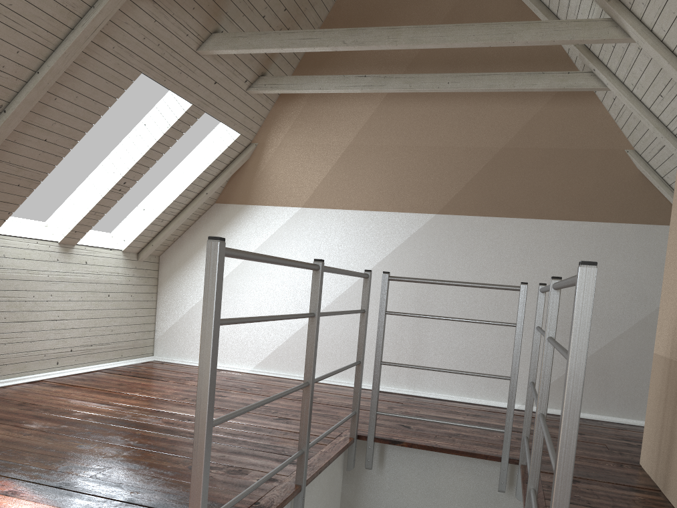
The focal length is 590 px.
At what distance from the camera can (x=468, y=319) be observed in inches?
109

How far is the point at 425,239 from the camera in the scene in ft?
13.8

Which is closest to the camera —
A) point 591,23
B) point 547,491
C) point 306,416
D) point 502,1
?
point 306,416

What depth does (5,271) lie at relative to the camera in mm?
3338

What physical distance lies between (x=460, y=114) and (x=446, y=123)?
100 millimetres

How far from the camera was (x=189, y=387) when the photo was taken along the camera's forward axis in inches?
147

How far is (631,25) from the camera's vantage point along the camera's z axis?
255 cm

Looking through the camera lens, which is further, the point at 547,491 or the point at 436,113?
the point at 436,113

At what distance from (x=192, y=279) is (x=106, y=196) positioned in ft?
3.92

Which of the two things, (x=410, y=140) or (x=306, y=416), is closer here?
(x=306, y=416)

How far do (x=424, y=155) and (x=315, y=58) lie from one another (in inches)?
36.3

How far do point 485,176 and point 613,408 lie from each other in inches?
68.6

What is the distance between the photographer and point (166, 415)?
9.62ft

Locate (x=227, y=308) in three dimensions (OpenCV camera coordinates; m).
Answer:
(-0.87, 0.43, 4.60)

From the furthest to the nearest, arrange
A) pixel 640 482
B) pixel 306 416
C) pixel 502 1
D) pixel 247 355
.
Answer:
pixel 247 355, pixel 502 1, pixel 640 482, pixel 306 416

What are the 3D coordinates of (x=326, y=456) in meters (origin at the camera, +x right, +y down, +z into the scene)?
(-0.05, 0.87, 2.44)

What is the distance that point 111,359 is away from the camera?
425 centimetres

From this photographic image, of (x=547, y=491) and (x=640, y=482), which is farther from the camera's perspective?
(x=640, y=482)

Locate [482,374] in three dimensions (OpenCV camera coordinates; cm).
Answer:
(68, 57, 272)

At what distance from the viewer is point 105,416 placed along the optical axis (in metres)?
2.81

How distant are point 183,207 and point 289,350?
4.33ft

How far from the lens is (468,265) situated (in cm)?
412

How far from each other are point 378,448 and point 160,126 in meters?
2.25
